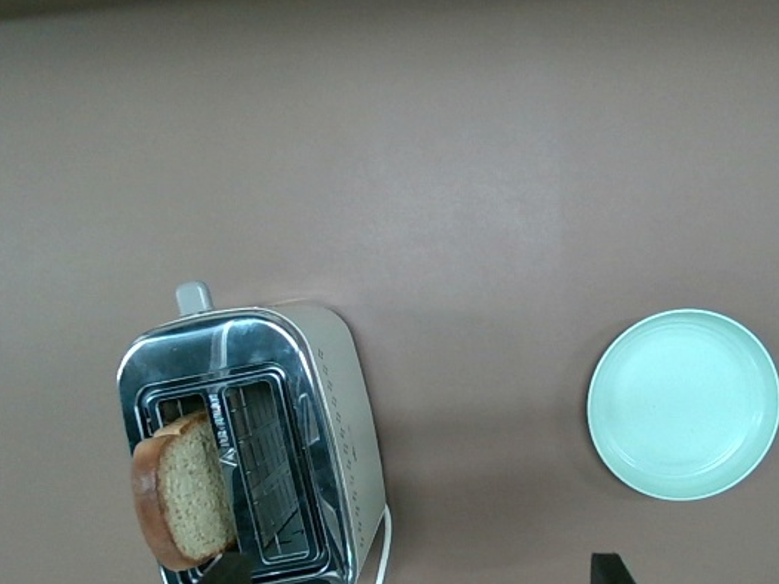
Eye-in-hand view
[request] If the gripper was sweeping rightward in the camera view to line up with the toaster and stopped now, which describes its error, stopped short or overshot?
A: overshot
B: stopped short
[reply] A
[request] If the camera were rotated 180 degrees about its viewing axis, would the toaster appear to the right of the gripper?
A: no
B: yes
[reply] B
